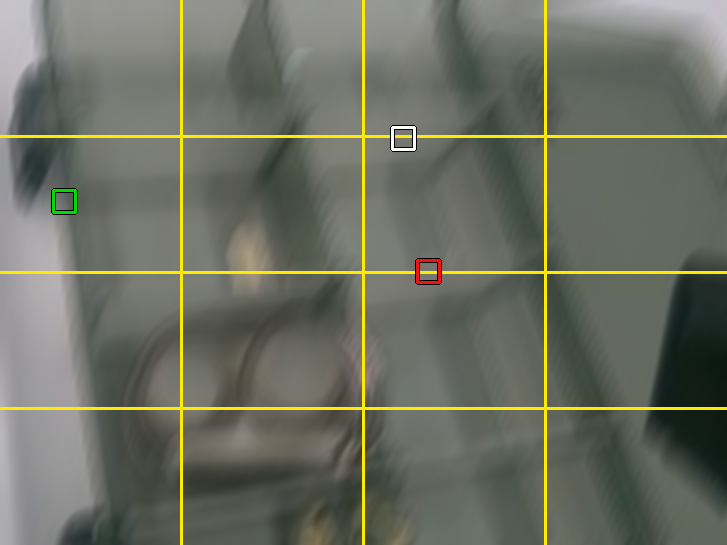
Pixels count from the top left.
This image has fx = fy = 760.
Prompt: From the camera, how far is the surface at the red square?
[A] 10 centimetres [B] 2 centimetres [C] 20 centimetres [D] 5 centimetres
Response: C

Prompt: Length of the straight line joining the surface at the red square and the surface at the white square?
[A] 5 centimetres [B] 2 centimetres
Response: A

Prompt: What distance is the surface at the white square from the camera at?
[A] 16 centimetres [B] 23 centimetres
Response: B

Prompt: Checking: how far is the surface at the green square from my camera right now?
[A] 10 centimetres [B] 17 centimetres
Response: B

